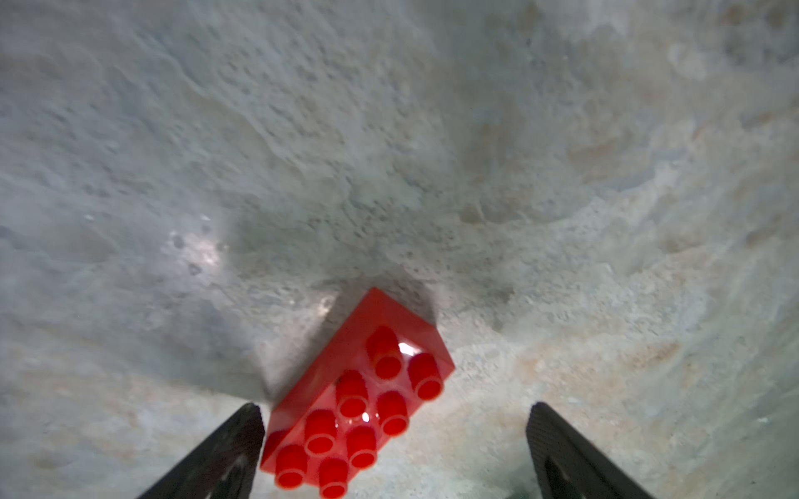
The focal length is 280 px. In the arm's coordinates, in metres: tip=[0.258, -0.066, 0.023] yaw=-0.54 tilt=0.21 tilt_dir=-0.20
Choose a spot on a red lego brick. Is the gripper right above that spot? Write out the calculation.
Red lego brick: at (358, 397)
Going straight down, the gripper lands at: (395, 413)
Gap right in the image ≈ -0.012 m
Gap up in the image ≈ 0.020 m
Image right, in the arm's axes = (cos(yaw), sin(yaw)) = (cos(-0.54), sin(-0.54)) = (0.858, -0.514)
Image up, in the arm's axes = (-sin(yaw), cos(yaw)) = (0.514, 0.858)
Move = gap right × image right + gap up × image up = -0.012 × (0.858, -0.514) + 0.020 × (0.514, 0.858) = (0.000, 0.023) m
Goal = tip + move = (0.258, -0.066) + (0.000, 0.023) = (0.258, -0.043) m
Distance to move = √(0.000² + 0.023²) = 0.023 m
Lined up (within 0.02 m)? 0.023 ≥ 0.02, so no
